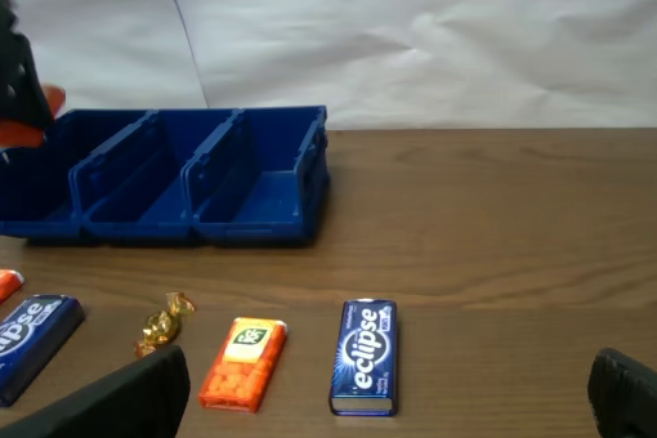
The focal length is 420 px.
- If x runs from the photo's left edge rightward, is the gold candy at x=161, y=329's x minus the blue pack at x=362, y=390's x positive?
- No
- In image coordinates where x increases rightward, what sign, positive or negative, does the horizontal displacement from the blue pack at x=362, y=390 to the orange pack at x=236, y=381 have?
- Negative
- Sweeping sideways from the photo's centre, which direction gets you to the edge without ever passing the gold candy at x=161, y=329, left or right?
- Right
